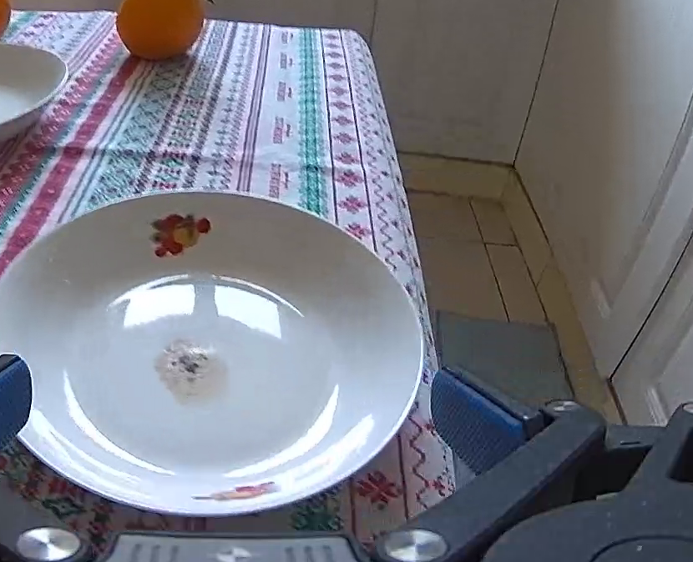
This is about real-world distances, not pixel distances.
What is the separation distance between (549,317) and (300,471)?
3.398 feet

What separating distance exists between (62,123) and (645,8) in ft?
2.80

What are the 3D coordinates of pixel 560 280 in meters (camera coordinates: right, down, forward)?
(0.407, 0.005, 1.132)

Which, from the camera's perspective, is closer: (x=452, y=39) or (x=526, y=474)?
(x=526, y=474)

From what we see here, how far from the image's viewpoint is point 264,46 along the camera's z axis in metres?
0.58

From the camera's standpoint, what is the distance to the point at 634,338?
0.87 m

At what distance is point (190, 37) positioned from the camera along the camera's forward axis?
20.13 inches

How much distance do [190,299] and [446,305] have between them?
917 millimetres

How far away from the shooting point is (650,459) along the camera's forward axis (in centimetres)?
8.0

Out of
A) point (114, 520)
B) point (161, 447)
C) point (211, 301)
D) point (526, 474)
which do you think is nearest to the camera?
point (526, 474)

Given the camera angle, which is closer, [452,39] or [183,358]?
[183,358]

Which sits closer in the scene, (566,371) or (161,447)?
(161,447)

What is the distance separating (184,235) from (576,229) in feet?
3.03

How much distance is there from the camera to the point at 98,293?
0.918ft

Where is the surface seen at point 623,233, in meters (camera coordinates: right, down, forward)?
(0.439, -0.064, 0.912)

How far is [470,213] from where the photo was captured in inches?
55.38

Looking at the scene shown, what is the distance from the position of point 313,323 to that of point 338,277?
1.00 inches

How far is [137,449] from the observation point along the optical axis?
0.22 m

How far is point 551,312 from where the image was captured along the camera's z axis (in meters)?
1.16

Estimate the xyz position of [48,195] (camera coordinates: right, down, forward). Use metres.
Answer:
(-0.179, -0.050, 0.342)

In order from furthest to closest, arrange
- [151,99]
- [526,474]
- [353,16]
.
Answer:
1. [353,16]
2. [151,99]
3. [526,474]

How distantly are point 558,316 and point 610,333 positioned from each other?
20.8cm

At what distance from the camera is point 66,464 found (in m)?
0.19
